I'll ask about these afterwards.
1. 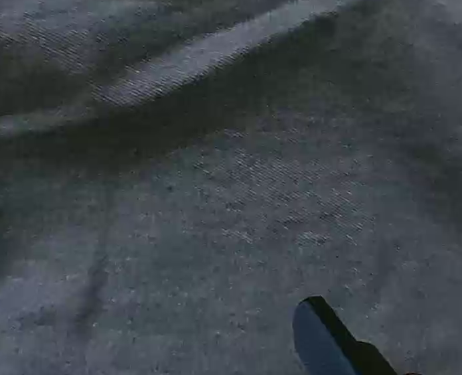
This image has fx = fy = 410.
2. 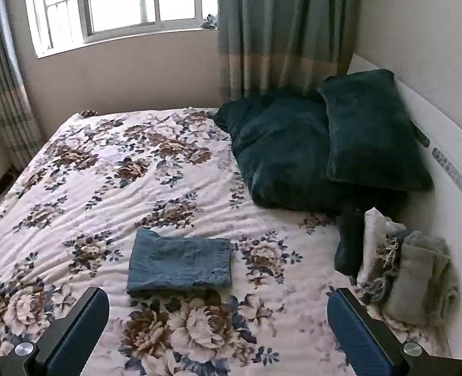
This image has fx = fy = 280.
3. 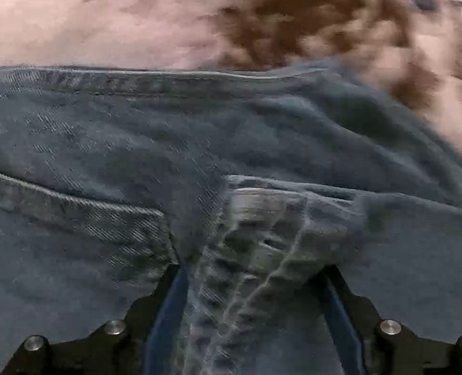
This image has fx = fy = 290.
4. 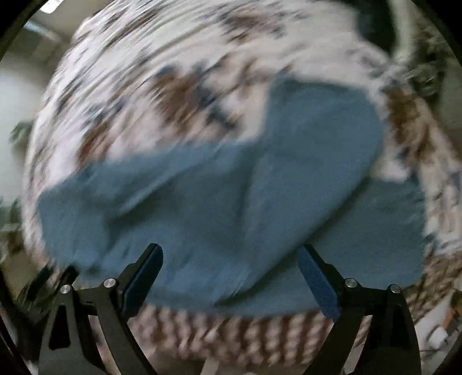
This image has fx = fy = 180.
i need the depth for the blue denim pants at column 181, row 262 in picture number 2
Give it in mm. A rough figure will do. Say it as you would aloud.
Eight hundred fifty-six millimetres.
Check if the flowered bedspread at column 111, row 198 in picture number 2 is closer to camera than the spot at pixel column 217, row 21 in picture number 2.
Yes.
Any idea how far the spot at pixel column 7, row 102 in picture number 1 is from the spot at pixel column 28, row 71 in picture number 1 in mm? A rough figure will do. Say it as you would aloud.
Thirteen millimetres.
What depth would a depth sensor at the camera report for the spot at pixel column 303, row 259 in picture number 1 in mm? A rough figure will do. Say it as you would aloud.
One hundred thirty-five millimetres.
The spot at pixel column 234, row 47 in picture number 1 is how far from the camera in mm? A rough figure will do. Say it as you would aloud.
One hundred thirty-one millimetres.
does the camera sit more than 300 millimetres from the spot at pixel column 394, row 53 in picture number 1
No.
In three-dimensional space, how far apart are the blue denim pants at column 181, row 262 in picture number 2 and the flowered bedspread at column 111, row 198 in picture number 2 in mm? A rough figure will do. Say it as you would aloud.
Four hundred ninety-three millimetres.
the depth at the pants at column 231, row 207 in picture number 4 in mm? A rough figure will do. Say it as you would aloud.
One hundred eighty-three millimetres.
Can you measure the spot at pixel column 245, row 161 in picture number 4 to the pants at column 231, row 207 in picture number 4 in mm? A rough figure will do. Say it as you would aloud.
Fifty-one millimetres.
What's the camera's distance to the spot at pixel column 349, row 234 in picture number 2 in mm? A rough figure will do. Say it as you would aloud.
Eight hundred sixty-nine millimetres.
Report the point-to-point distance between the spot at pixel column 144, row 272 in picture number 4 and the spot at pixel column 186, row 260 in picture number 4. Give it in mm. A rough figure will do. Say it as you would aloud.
One hundred eight millimetres.
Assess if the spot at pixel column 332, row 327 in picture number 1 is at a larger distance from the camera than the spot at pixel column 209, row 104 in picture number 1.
No.
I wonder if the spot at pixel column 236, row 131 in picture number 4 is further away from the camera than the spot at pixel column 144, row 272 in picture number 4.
Yes.
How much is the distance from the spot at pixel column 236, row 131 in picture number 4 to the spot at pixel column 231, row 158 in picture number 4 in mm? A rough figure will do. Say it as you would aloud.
Thirty-two millimetres.
